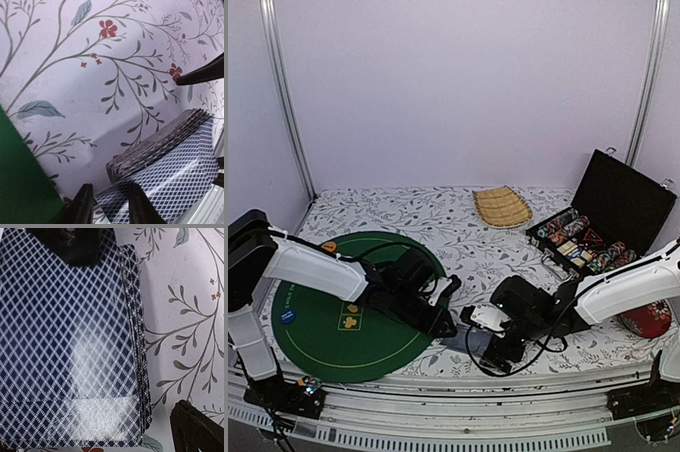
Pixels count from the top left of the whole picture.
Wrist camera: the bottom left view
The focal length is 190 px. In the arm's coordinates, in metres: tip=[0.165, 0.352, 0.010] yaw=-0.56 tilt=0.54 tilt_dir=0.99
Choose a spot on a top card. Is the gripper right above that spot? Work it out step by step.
Top card: at (59, 316)
Spot straight below the gripper: (94, 415)
Error right in the picture ≈ -0.013 m
Error up in the picture ≈ 0.052 m
Picture right, in the arm's axes = (cos(yaw), sin(yaw)) = (cos(-0.56), sin(-0.56)) = (0.847, -0.531)
Picture up, in the arm's axes = (-sin(yaw), cos(yaw)) = (0.531, 0.847)
Move = error right · picture right + error up · picture up = -0.013 · (0.847, -0.531) + 0.052 · (0.531, 0.847) = (0.017, 0.051) m
New position = tip + move = (0.165, 0.352) + (0.017, 0.051) = (0.182, 0.403) m
Length of the move = √(0.017² + 0.051²) = 0.054 m
Lined up (within 0.02 m)? 0.054 ≥ 0.02, so no
